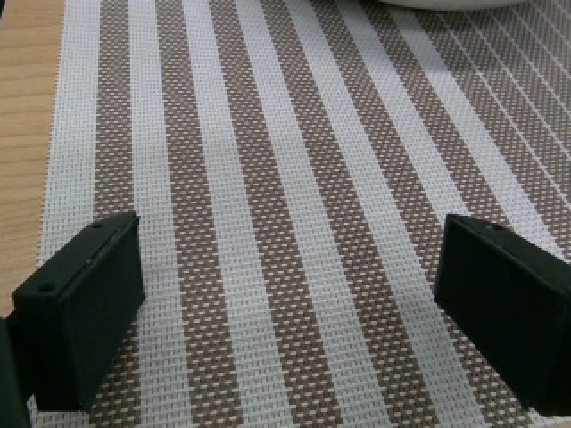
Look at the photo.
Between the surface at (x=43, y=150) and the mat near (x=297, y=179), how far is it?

About 81 mm

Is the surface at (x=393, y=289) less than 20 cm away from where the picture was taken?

Yes

